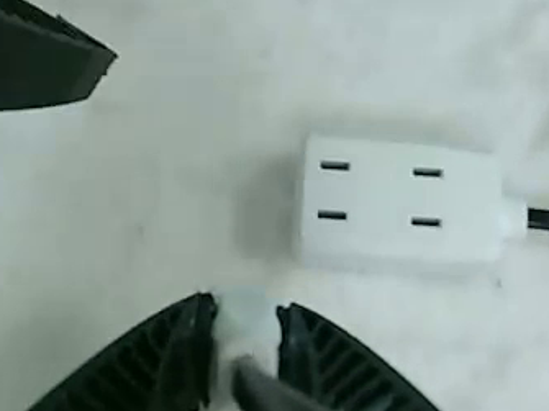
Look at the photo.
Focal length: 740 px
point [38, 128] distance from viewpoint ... 0.193m
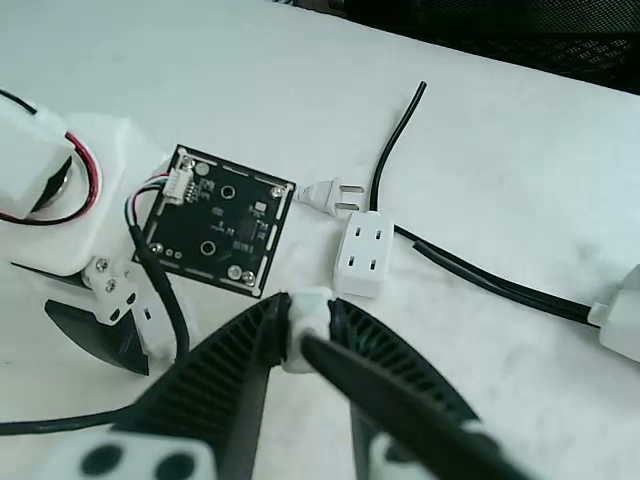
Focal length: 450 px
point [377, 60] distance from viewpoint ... 0.385m
